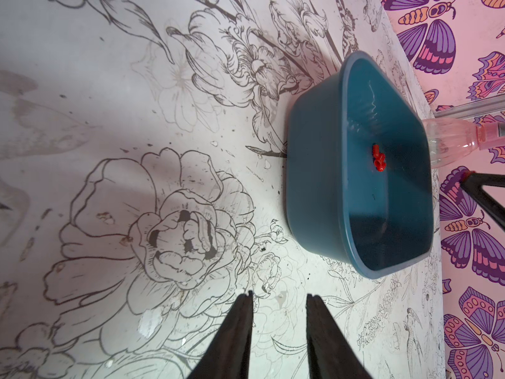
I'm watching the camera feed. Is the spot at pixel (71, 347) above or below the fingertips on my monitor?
In the picture, the spot at pixel (71, 347) is below the fingertips.
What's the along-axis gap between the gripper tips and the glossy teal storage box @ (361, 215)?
Approx. 16.6 centimeters.
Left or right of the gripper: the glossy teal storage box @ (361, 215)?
The glossy teal storage box @ (361, 215)? right.
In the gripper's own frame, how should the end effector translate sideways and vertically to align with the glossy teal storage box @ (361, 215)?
Move 10.5 centimeters right and 6.7 centimeters down.
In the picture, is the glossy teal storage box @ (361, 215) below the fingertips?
No.
